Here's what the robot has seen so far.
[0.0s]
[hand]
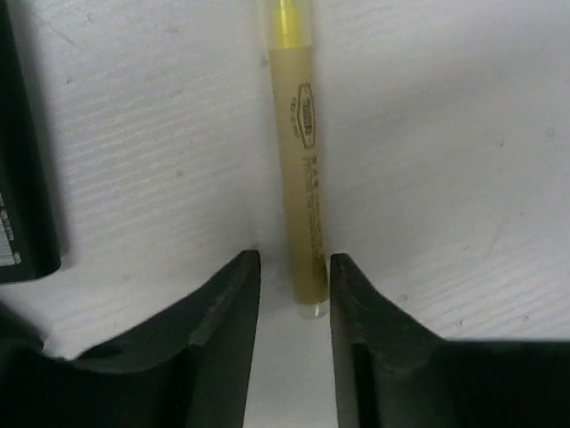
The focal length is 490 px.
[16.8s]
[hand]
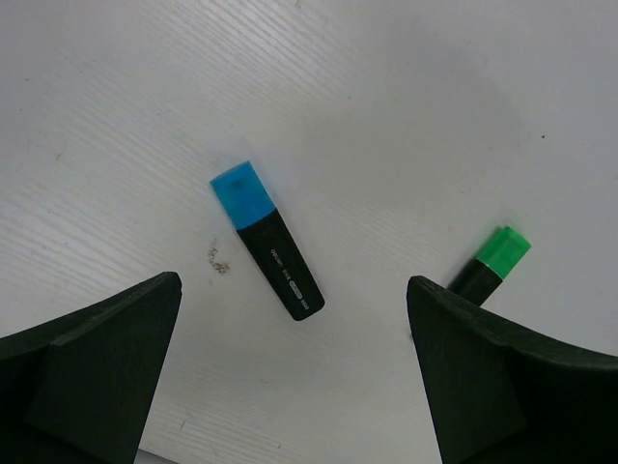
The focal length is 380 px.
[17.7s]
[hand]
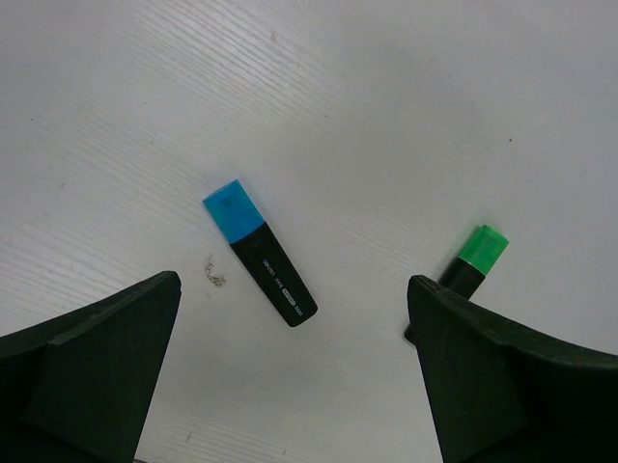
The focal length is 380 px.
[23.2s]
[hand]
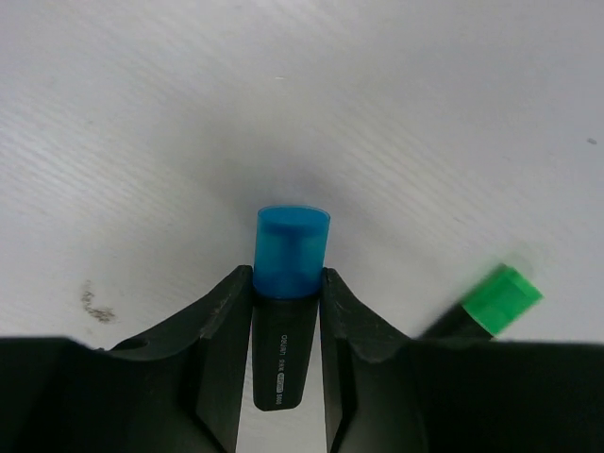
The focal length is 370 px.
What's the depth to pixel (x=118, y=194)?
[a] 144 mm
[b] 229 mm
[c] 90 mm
[a] 144 mm
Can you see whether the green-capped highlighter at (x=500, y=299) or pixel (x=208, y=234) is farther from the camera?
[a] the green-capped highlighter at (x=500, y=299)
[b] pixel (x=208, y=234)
[a] the green-capped highlighter at (x=500, y=299)
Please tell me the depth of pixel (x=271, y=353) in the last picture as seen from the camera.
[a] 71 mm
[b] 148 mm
[b] 148 mm
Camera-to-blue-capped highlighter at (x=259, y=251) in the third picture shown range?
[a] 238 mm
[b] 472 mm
[a] 238 mm
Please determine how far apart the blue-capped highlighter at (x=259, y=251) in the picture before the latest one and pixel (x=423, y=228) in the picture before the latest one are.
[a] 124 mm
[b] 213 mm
[a] 124 mm
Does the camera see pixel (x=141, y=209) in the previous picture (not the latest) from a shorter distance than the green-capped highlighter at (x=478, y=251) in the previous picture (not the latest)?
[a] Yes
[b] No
[a] Yes
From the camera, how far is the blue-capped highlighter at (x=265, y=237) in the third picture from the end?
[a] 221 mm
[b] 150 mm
[a] 221 mm
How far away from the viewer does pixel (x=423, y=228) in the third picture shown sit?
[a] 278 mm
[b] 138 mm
[a] 278 mm
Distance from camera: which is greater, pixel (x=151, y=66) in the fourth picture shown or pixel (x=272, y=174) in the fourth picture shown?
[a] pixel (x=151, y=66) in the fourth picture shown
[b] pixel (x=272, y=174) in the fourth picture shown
[b] pixel (x=272, y=174) in the fourth picture shown
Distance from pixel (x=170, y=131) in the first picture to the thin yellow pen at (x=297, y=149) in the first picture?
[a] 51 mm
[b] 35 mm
[b] 35 mm
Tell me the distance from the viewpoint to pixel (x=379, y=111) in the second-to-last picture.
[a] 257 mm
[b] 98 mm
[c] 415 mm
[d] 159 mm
[a] 257 mm
